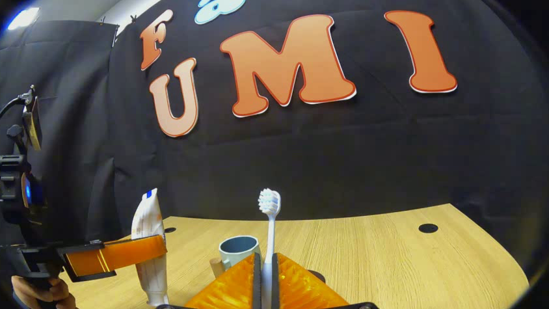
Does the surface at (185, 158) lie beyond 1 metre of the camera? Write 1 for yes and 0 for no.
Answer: 0
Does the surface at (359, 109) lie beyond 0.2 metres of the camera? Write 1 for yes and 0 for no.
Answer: 1
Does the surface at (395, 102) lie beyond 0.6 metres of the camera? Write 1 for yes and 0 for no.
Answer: 0
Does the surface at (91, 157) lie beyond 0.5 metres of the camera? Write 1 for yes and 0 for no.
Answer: 1
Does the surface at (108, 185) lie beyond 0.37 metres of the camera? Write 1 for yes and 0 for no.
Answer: 1
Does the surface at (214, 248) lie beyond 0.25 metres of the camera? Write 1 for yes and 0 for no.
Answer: 1
